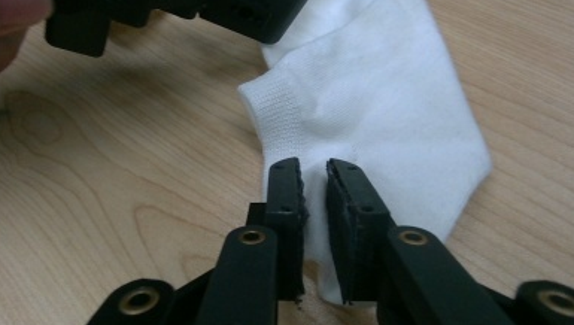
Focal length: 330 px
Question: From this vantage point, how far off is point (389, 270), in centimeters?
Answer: I'd estimate 6.4cm.

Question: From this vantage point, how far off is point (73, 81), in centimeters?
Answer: I'd estimate 15.2cm.

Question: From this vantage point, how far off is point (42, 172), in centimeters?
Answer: I'd estimate 13.0cm.

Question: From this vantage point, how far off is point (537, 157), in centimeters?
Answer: I'd estimate 11.7cm.

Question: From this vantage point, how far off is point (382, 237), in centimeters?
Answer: I'd estimate 7.1cm.

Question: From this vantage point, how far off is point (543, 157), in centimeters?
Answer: I'd estimate 11.6cm.

